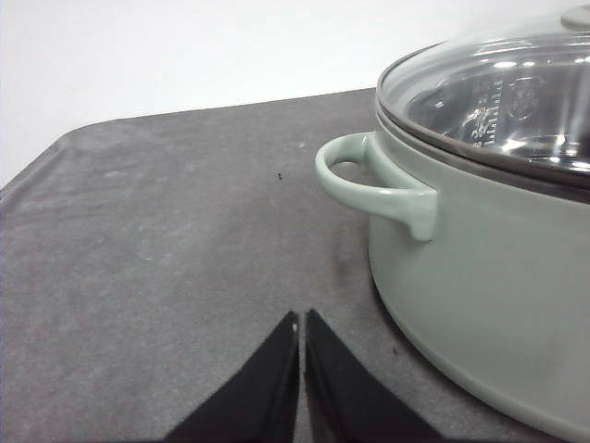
[INFO] pixel (207,36) depth estimate (meters): 0.68
[INFO] closer to viewer pixel (4,78) vs pixel (269,415): pixel (269,415)
[INFO] d(pixel (305,377), pixel (5,232)) (meters): 0.44
[INFO] viewer distance to pixel (5,232) (meters): 0.45
[INFO] farthest of pixel (305,377) and pixel (415,59): pixel (415,59)
[INFO] pixel (90,71) camera range (meters): 0.70
[INFO] pixel (207,36)–pixel (415,59) distance (meters): 0.50
